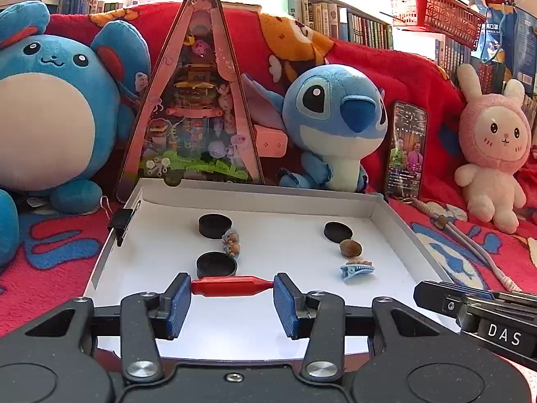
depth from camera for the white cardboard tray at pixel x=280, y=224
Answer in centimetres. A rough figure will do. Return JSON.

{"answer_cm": 34}

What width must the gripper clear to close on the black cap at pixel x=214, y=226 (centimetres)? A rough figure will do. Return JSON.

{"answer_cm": 3}

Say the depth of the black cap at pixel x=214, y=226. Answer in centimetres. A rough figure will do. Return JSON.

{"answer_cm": 30}

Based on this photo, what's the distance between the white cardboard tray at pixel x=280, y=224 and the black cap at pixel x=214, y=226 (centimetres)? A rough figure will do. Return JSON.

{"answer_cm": 8}

